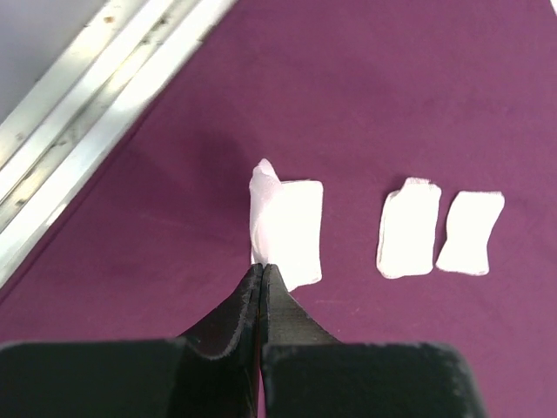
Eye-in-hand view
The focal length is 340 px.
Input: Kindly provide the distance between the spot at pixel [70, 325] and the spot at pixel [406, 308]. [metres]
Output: 0.238m
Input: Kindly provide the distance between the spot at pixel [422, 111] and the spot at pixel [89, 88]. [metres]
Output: 0.204m
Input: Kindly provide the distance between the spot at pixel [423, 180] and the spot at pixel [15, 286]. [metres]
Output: 0.258m
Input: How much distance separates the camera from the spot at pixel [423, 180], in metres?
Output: 0.244m
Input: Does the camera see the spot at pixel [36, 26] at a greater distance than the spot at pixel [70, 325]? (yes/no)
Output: no
